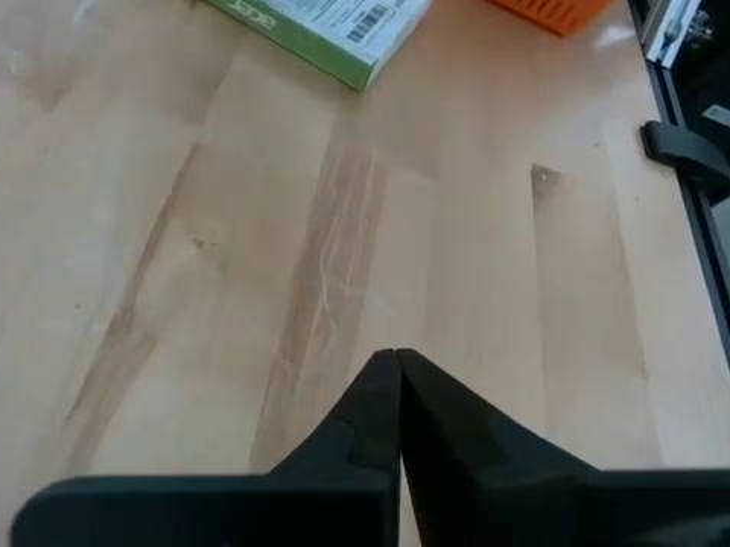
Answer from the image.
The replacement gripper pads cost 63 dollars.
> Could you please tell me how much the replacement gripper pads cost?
63 dollars
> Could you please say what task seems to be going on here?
No clear task; the gripper is over a mostly clear area
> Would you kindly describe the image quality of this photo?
Slightly soft and blurry
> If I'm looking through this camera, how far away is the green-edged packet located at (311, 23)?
Around 210mm.
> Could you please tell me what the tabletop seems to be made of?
Light-coloured wood
